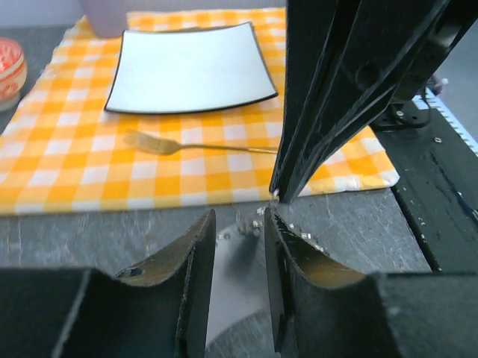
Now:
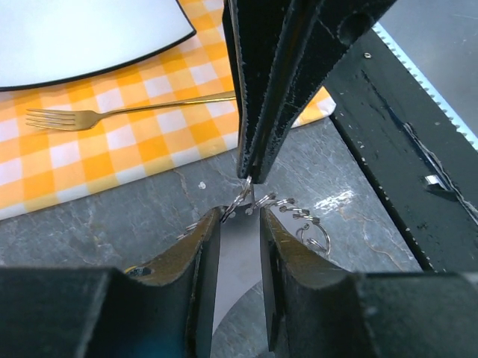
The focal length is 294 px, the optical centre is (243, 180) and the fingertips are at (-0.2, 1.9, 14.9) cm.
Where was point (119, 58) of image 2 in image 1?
[207, 104]
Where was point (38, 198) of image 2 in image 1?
[111, 201]
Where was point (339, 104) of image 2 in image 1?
[402, 179]
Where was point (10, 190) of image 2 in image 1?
[93, 189]
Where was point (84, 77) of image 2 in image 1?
[175, 114]
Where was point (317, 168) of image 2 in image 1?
[371, 233]
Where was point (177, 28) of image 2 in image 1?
[261, 89]
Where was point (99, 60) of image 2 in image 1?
[190, 103]
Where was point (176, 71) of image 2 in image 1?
[253, 123]
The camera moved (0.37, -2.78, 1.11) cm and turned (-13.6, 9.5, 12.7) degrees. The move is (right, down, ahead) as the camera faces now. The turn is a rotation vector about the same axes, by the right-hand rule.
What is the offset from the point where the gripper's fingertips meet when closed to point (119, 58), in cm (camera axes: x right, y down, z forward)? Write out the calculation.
Same point in image 1: (207, 104)
Lens distortion: small, but there's too little parallax to triangulate reliably
Depth by eye ~ 31.2 cm
Right of the camera ~ -13.3 cm
Down from the camera ~ -13.1 cm
From the fingertips = (right, down, depth) - fingertips = (-13.3, -13.1, 31.2) - (-0.2, 1.9, 14.9) = (-13.1, -15.0, 16.3) cm
Between the fingers? no
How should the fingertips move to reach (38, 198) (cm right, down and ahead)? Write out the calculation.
Same point in image 1: (111, 201)
Lens distortion: small
Without the rotation = (111, 201) rotated by (13.6, -9.5, -12.7) degrees = (48, 167)
Parallax in y = 167 - 198 = -31 px
Pixels from centre = 167 - 180 = -13 px
Depth = (focal length * move down - pixels from centre * move ahead) / parallax = (294 * (-2.78) - (-13) * 1.11) / (-31) = (-817.32 - (-14.43)) / (-31) = -802.89 / (-31) = 25.9 cm
Right of the camera ~ -18.3 cm
Down from the camera ~ 1.7 cm
From the fingertips = (right, down, depth) - fingertips = (-18.3, 1.7, 25.9) - (-0.2, 1.9, 14.9) = (-18.1, -0.2, 11.0) cm
Between the fingers? no
